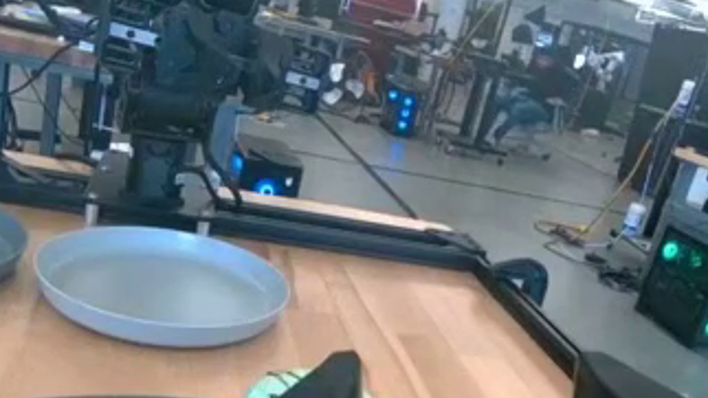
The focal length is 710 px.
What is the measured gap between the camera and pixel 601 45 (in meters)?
4.646

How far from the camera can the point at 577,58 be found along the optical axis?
466.9 cm

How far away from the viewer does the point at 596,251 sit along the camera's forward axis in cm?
402.8

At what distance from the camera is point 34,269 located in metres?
0.556

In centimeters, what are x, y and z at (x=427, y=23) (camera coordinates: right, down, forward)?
(47.7, -111.0, 468.2)

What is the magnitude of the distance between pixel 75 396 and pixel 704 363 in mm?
3374

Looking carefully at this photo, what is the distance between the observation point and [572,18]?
4.645 m

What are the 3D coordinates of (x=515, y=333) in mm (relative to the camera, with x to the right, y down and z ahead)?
(153, 127, 661)

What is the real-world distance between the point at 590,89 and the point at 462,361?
14.597ft

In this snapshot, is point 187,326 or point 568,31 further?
point 568,31

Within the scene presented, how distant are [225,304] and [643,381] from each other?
0.500m

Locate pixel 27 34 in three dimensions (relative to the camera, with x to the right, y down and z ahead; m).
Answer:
(-0.848, -0.424, 1.950)

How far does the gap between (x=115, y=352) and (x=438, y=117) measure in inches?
172.79

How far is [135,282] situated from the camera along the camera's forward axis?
0.571 meters

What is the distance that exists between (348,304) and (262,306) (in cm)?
10.1

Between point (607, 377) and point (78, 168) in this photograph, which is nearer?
point (607, 377)

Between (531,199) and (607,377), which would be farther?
(531,199)

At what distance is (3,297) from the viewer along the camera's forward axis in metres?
0.504

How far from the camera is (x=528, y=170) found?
4722 millimetres

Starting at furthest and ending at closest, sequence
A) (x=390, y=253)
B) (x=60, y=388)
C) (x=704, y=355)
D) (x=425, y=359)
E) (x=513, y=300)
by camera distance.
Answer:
1. (x=704, y=355)
2. (x=390, y=253)
3. (x=513, y=300)
4. (x=425, y=359)
5. (x=60, y=388)

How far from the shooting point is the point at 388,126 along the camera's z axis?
187.12 inches

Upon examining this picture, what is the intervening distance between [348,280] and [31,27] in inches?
65.49

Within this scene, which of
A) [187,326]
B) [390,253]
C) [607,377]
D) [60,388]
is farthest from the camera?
[390,253]
